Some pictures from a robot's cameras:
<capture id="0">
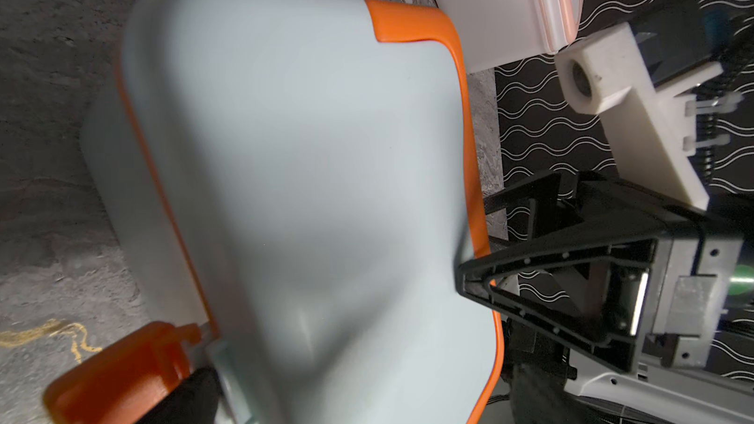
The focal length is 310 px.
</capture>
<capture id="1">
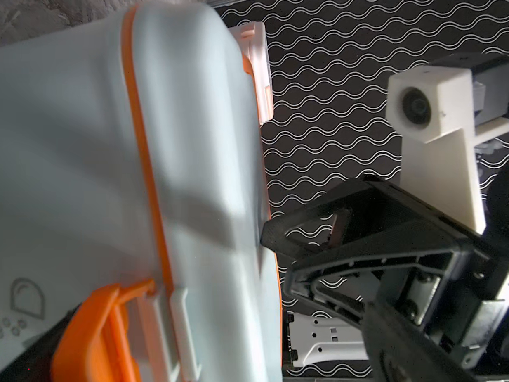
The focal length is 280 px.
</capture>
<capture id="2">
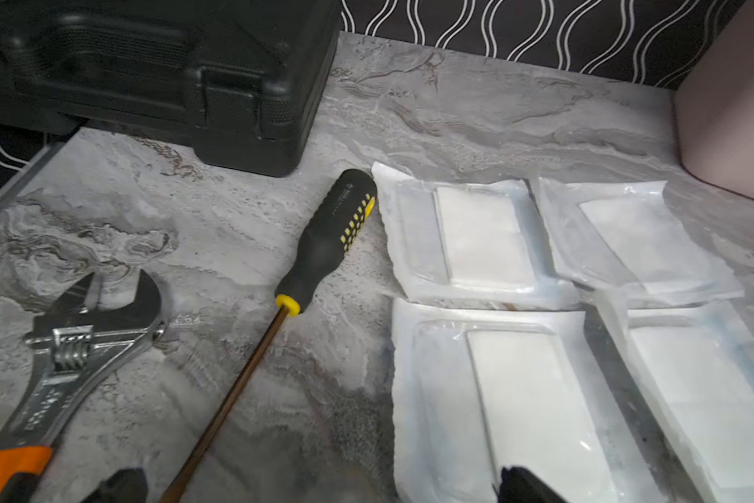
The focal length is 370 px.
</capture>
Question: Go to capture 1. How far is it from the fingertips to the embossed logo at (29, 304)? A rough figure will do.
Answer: I'd put it at 8 cm.

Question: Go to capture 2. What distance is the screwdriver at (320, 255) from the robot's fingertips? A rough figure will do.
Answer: I estimate 12 cm.

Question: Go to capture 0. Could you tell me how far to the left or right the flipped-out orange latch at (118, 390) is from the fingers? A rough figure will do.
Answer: Just about 7 cm to the left.

